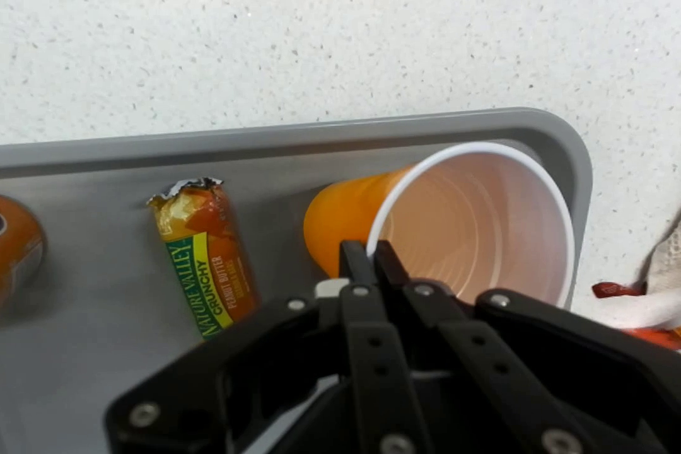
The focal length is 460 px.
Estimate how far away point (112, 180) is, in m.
0.265
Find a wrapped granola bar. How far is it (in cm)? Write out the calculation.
Pixel: (203, 265)
Opposite edges: (174, 267), (238, 242)
Apparent size = √((238 - 174)² + (267 - 242)²) = 69 px
True size ≈ 3.9 cm
Depth = focal length · true size / apparent size = 460 · 3.9 / 69 = 26.0 cm
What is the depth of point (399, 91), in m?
0.270
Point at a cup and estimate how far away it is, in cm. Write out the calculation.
Pixel: (468, 221)
Opposite edges: (305, 215), (571, 226)
Apparent size = √((571 - 305)² + (226 - 215)²) = 266 px
True size ≈ 13.2 cm
Depth = focal length · true size / apparent size = 460 · 13.2 / 266 = 22.8 cm
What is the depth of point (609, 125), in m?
0.291
